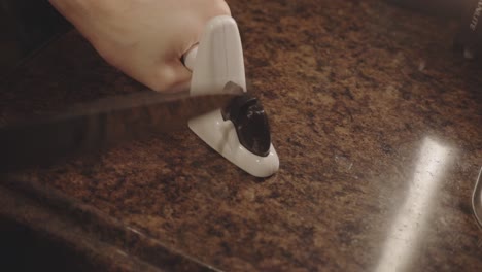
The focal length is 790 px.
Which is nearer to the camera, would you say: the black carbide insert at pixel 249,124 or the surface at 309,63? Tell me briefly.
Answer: The black carbide insert at pixel 249,124 is in front.
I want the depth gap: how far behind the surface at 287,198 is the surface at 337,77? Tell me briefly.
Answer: I'd say 13.0 cm.
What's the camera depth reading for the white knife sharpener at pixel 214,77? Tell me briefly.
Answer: Roughly 65.0 cm.
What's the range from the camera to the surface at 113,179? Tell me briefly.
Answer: 65.5 cm.
